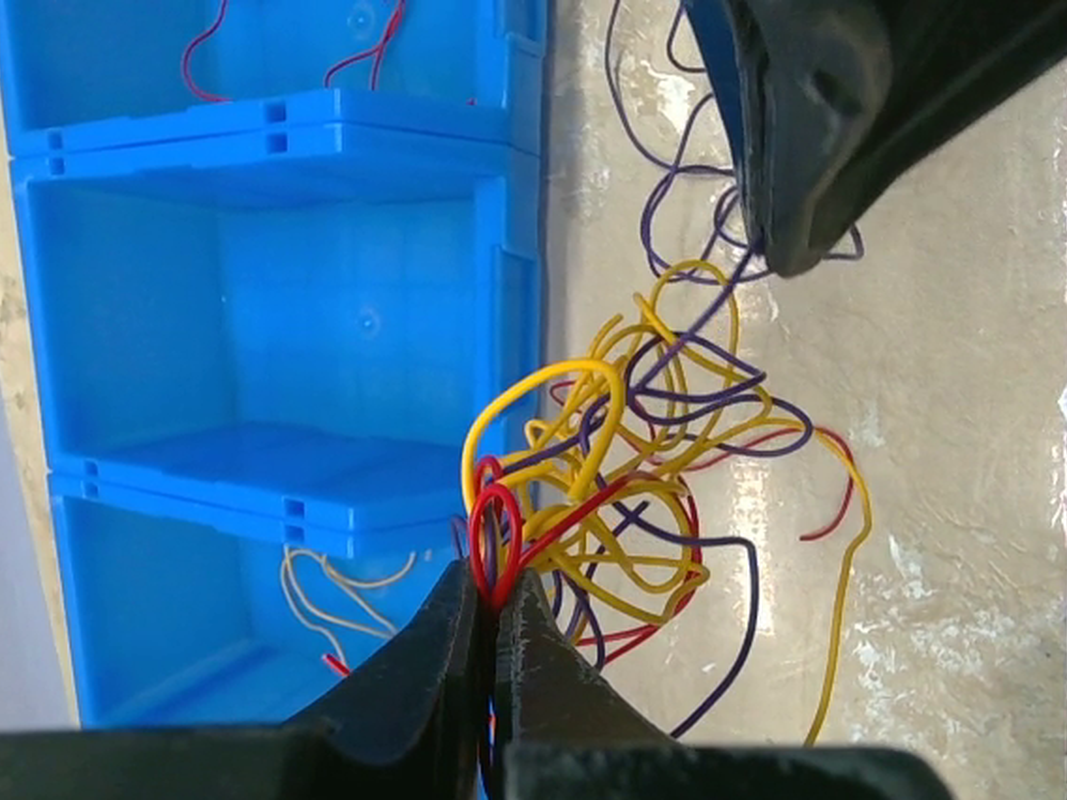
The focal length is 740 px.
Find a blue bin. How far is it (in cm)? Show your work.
Position in the image: (91, 66)
Opposite edges: (2, 77), (541, 77)
Size in the image = 541 − 2 = 539 px
True size ≈ 24.6 cm
Depth = focal length × true size / size in the image = 740 × 24.6 / 539 = 33.8 cm
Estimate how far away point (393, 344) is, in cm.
39.4
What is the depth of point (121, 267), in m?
0.381
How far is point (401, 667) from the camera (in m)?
0.091
